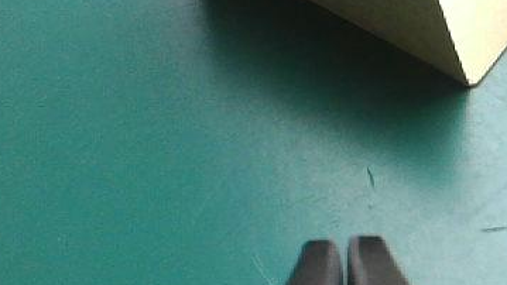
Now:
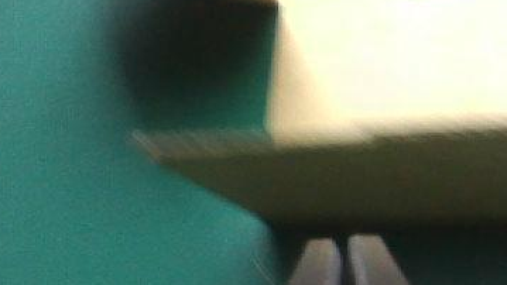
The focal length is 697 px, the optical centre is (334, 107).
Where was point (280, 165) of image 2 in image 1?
moved
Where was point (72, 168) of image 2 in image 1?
[73, 167]
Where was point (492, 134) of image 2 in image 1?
moved
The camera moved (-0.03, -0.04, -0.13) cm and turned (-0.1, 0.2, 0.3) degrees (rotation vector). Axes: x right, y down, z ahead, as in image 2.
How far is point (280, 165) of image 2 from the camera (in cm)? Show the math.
Match in image 1: it moved, so can't triangulate
Depth by eye ≈ 20.1 cm
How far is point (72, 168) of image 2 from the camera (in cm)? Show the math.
Match in image 1: (73, 167)
Lens distortion: small
With the camera's turn undone = (73, 167) rotated by (0.1, -0.2, -0.3) degrees = (71, 167)
Parallax in x = 71 - 72 = -1 px, too small to triangulate
Depth by eye ≈ 30.5 cm
